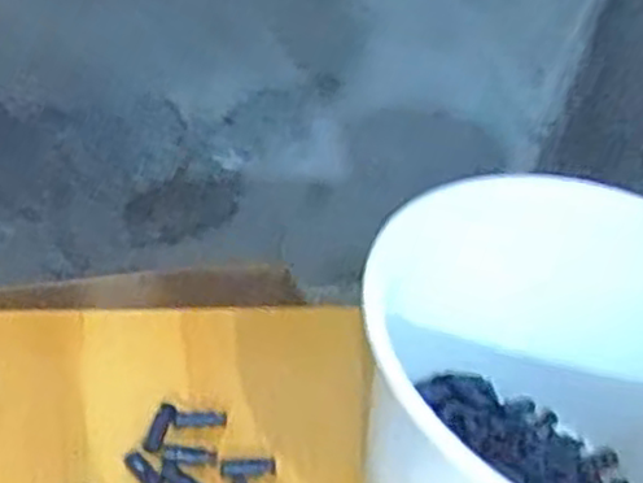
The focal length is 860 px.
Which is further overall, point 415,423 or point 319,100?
point 319,100

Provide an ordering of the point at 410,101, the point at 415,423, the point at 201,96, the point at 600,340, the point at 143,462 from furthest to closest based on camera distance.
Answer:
the point at 410,101 > the point at 201,96 > the point at 600,340 > the point at 143,462 > the point at 415,423

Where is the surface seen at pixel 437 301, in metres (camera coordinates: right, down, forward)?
(0.051, 0.027, 0.397)

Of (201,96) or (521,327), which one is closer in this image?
(521,327)

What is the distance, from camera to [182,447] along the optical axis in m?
0.36

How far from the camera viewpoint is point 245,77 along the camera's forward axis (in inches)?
35.74

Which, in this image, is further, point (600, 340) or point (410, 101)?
point (410, 101)

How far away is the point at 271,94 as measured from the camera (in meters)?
0.94

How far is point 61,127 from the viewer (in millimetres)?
910

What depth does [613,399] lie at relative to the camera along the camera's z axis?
0.40m

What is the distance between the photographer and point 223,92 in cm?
91.3

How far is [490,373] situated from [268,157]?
0.64 metres

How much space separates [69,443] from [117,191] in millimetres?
662

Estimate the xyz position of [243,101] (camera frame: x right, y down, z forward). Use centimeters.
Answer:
(-8.6, -15.2, 93.0)

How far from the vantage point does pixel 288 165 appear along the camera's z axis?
40.60 inches

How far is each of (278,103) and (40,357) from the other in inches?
24.06

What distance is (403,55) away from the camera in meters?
0.98

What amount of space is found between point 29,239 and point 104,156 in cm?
15.0

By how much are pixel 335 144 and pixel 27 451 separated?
0.72 meters

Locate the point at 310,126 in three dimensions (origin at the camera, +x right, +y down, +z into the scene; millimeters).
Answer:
(-14, -134, 1001)

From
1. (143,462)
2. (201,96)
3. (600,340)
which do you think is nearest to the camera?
(143,462)

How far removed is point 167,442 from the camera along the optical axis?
361mm
